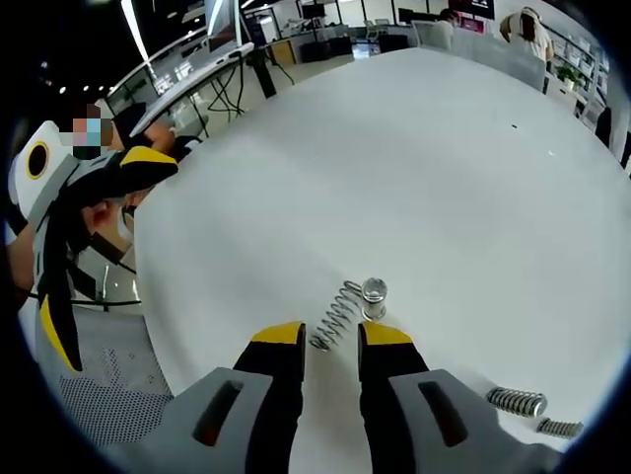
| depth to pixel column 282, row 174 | 24 centimetres |
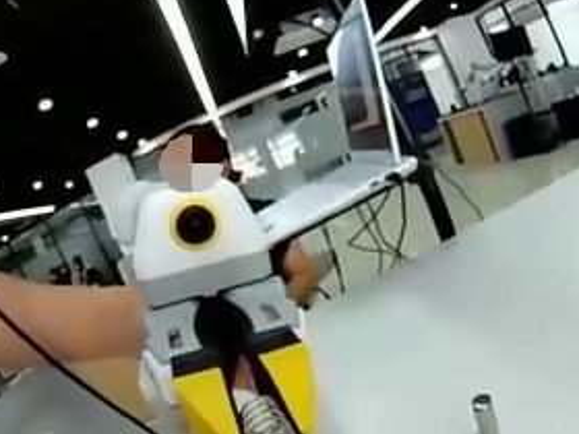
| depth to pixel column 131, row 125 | 510 centimetres |
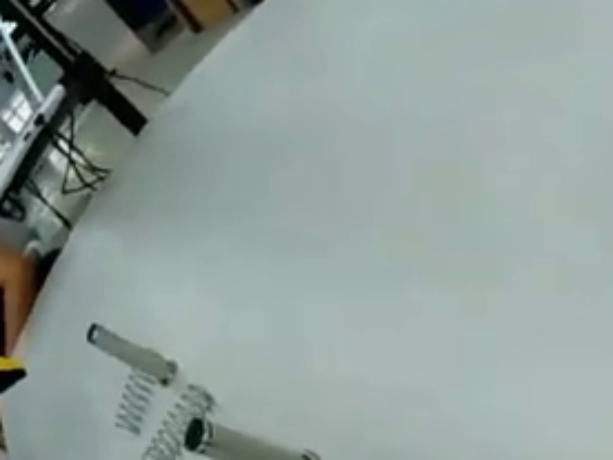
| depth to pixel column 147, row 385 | 28 centimetres |
